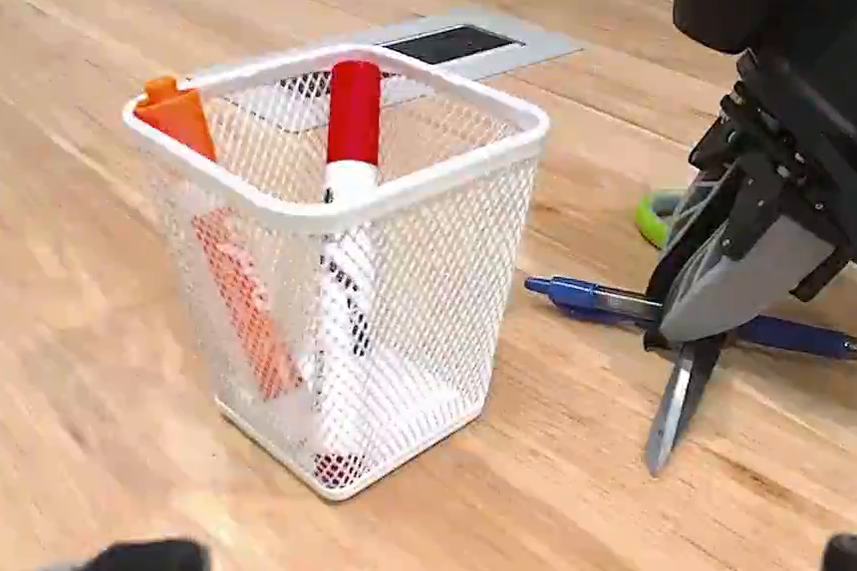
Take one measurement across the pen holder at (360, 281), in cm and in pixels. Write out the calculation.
Physical span ≈ 13.8 cm
Edge pixels: (312, 47), (439, 443)
Apparent span = √((439 − 312)² + (443 − 47)²) = 416 px
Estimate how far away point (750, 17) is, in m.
0.300
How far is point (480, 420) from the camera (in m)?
0.336
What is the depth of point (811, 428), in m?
0.343
